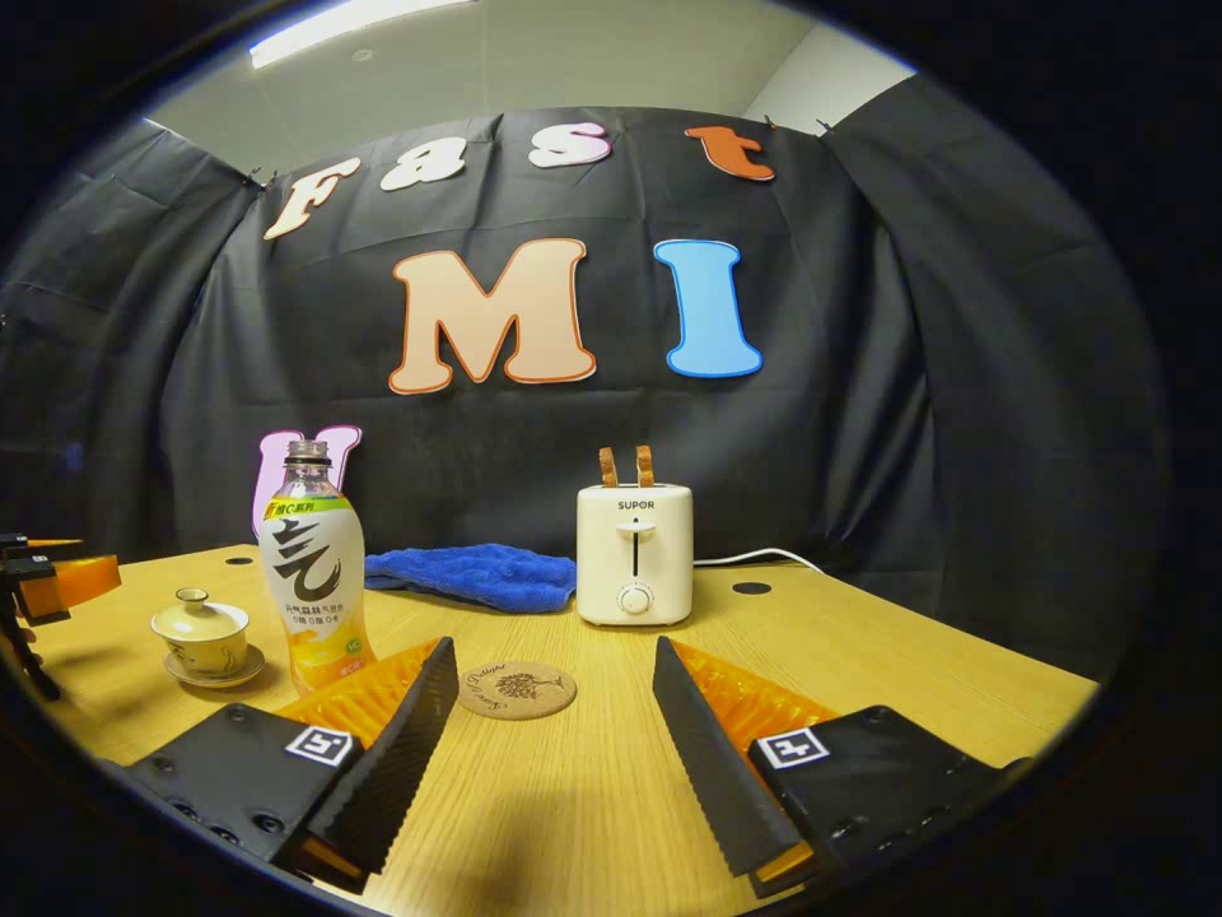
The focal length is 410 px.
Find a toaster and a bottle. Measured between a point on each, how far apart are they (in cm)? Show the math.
Toaster: pixel (635, 520), depth: about 41.4 cm
Bottle: pixel (313, 552), depth: about 19.5 cm
Gap across the image: about 21.4 cm
Depth gap = 41.4 - 19.5 = 21.9 cm
Straight-line distance = sqrt(gap across the image^2 + depth gap^2) = sqrt(21.4^2 + 21.9^2) = 30.6 cm
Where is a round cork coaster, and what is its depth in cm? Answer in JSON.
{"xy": [505, 689], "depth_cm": 28.1}
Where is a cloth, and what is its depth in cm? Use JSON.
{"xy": [505, 577], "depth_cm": 53.4}
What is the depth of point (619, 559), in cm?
41.9
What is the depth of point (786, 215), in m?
0.712
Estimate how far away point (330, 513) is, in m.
0.210
